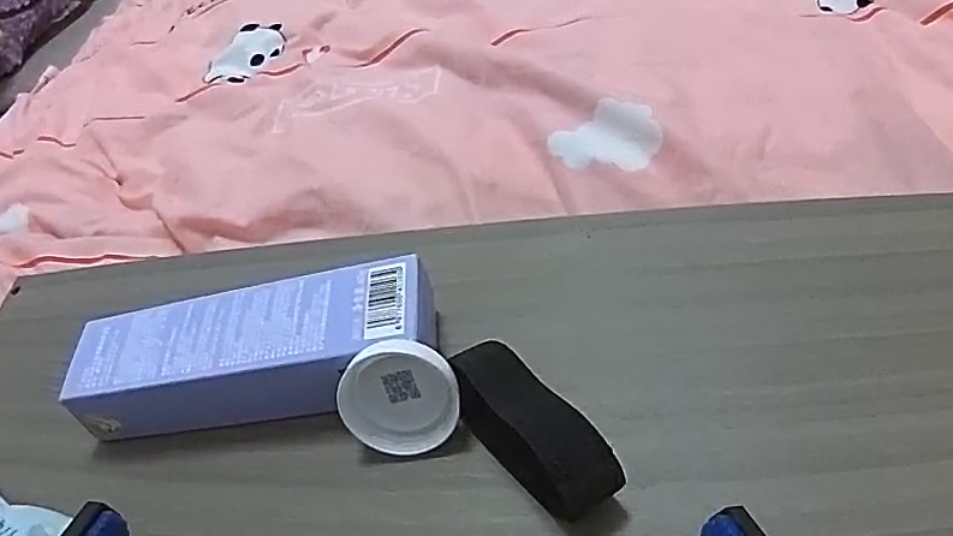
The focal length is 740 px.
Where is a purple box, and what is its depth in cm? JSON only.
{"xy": [248, 346], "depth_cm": 26.1}
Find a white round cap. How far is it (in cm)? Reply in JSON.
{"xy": [398, 394], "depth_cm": 24.1}
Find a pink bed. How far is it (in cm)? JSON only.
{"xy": [656, 46], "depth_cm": 48.8}
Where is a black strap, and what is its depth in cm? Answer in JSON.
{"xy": [542, 430], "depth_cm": 21.0}
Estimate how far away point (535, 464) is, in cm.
22.0
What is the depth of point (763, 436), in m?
0.216
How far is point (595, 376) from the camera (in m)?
0.250
